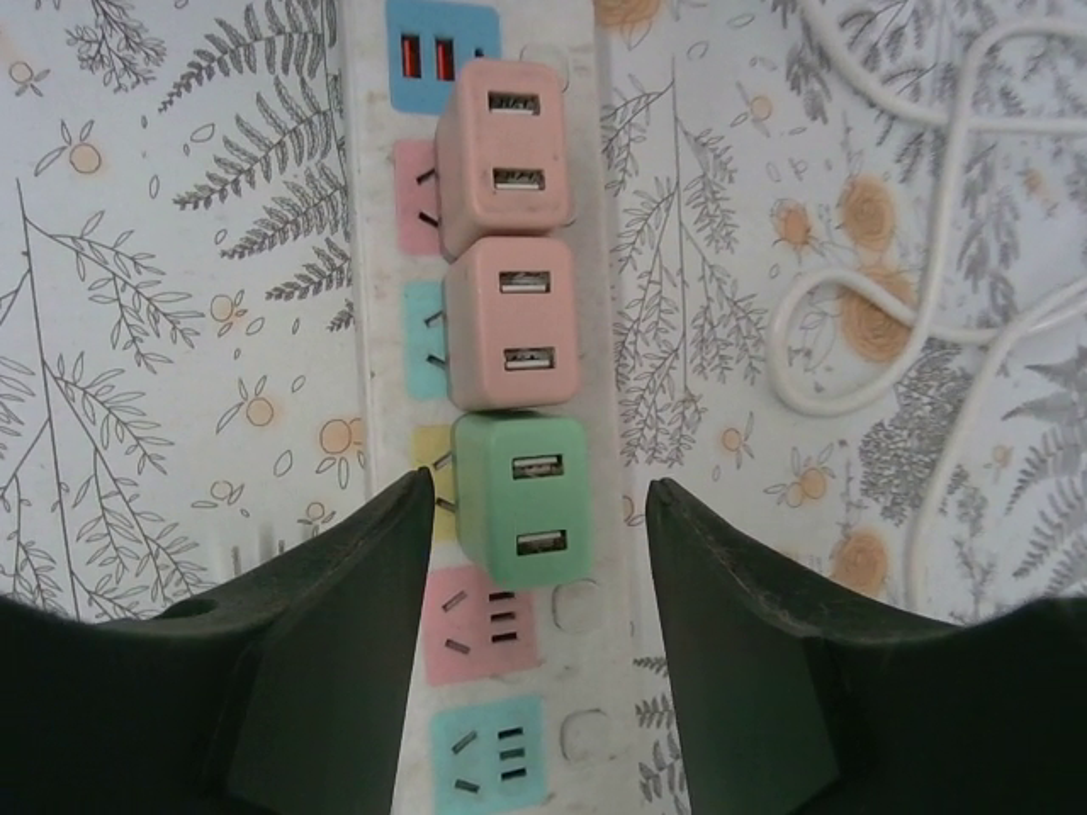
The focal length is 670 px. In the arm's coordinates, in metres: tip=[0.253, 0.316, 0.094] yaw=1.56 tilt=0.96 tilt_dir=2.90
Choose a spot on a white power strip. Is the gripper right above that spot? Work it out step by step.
White power strip: pixel (580, 680)
Spot straight below the gripper: (530, 488)
Error right in the image ≈ 0.031 m
Error up in the image ≈ -0.063 m
Image right, in the arm's axes = (cos(yaw), sin(yaw)) = (cos(1.56), sin(1.56)) = (0.011, 1.000)
Image up, in the arm's axes = (-sin(yaw), cos(yaw)) = (-1.000, 0.011)
Move = error right × image right + error up × image up = 0.031 × (0.011, 1.000) + (-0.063) × (-1.000, 0.011) = (0.063, 0.030) m
Target = tip + move = (0.253, 0.316) + (0.063, 0.030) = (0.316, 0.346) m
Distance to move = √(0.063² + 0.030²) = 0.070 m
Lined up (within 0.02 m)? 0.070 ≥ 0.02, so no
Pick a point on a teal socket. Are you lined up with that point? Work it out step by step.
Teal socket: pixel (522, 462)
Spot straight below the gripper: (530, 488)
Error right in the image ≈ -0.002 m
Error up in the image ≈ 0.006 m
Image right, in the arm's axes = (cos(yaw), sin(yaw)) = (cos(1.56), sin(1.56)) = (0.011, 1.000)
Image up, in the arm's axes = (-sin(yaw), cos(yaw)) = (-1.000, 0.011)
Move = error right × image right + error up × image up = -0.002 × (0.011, 1.000) + 0.006 × (-1.000, 0.011) = (-0.006, -0.002) m
Target = tip + move = (0.253, 0.316) + (-0.006, -0.002) = (0.247, 0.314) m
Distance to move = √((-0.006)² + (-0.002)²) = 0.006 m
Lined up (within 0.02 m)? 0.006 < 0.02, so yes
